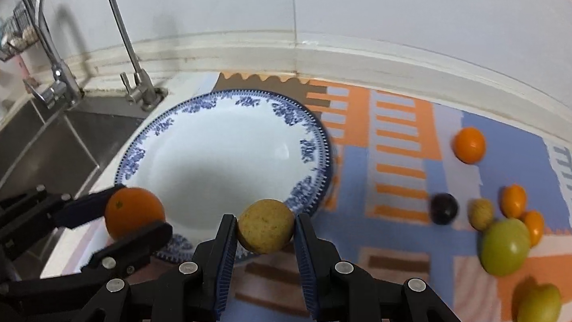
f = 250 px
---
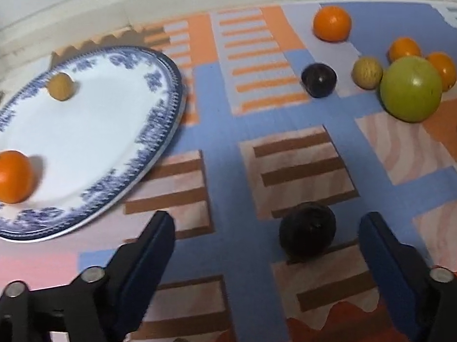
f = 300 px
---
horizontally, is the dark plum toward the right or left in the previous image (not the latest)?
right
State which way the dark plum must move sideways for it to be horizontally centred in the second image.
left
